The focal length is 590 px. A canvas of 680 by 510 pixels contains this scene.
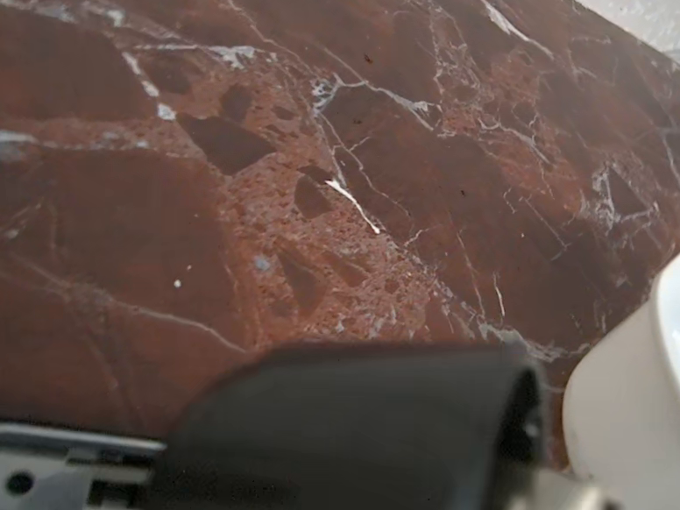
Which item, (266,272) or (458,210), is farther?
(458,210)

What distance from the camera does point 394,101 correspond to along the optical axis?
0.28 meters

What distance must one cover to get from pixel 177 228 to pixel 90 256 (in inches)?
0.99

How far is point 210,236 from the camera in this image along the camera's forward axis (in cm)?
19.5

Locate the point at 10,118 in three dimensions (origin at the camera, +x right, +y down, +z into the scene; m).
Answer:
(-0.087, -0.035, 0.187)

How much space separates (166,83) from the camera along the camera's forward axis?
22.1cm

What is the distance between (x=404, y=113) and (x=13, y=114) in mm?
155

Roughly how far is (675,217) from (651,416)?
26.7 cm

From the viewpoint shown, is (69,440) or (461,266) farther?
(461,266)

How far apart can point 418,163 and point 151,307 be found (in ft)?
0.45

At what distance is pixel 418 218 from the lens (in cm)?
24.6

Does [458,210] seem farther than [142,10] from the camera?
Yes

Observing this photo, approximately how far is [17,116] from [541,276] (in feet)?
0.67

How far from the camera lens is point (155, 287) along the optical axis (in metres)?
0.18

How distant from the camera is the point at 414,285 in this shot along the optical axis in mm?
225

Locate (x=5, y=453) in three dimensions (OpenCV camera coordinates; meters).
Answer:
(-0.055, 0.032, 0.115)

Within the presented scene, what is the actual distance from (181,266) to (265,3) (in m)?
0.14

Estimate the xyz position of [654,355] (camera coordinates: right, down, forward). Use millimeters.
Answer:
(99, 30, 170)

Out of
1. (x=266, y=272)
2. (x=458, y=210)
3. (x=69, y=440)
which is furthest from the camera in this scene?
(x=458, y=210)

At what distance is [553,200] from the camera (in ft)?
1.02

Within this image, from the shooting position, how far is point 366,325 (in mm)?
204

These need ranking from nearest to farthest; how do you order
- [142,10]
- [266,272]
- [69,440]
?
[69,440]
[266,272]
[142,10]

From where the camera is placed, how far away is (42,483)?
11.5cm
